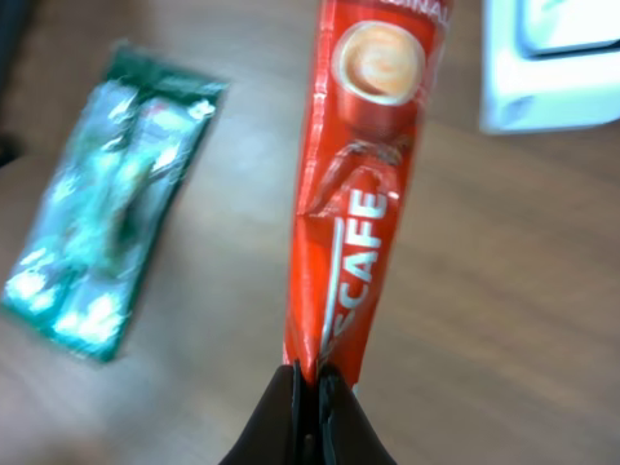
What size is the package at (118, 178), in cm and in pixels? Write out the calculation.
True span: about 29.3 cm
Edge pixels: (52, 339), (165, 65)
Apparent span = sqrt((165 - 52)^2 + (339 - 65)^2) = 296 px
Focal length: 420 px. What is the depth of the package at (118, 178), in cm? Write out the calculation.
Depth = focal length * true span / apparent span = 420 * 29.3 / 296 = 41.6 cm
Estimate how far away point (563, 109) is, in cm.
27.1
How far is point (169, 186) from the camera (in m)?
0.385
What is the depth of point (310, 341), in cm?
8.6
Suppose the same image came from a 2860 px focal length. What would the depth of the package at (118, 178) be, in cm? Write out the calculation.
Depth = focal length * true span / apparent span = 2860 * 29.3 / 296 = 283.1 cm
